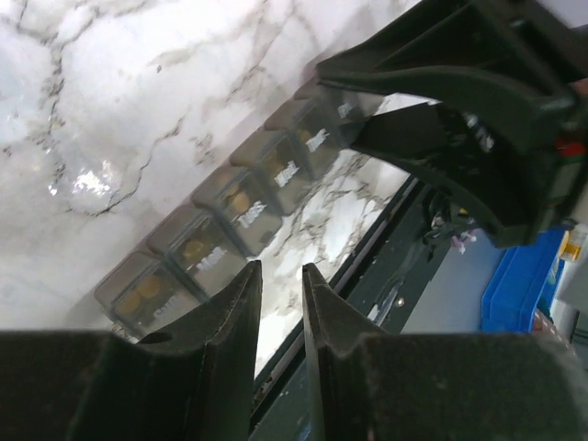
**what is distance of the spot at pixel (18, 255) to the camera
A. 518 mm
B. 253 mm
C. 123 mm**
C. 123 mm

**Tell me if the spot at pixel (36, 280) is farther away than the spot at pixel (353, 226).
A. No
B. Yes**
A. No

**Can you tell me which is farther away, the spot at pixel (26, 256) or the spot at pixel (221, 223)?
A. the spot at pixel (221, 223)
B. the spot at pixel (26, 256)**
A. the spot at pixel (221, 223)

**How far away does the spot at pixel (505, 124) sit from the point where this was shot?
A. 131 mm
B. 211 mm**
A. 131 mm

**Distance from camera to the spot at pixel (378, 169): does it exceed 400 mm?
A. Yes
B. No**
B. No

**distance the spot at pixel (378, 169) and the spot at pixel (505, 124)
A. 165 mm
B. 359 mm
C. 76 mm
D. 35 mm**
A. 165 mm

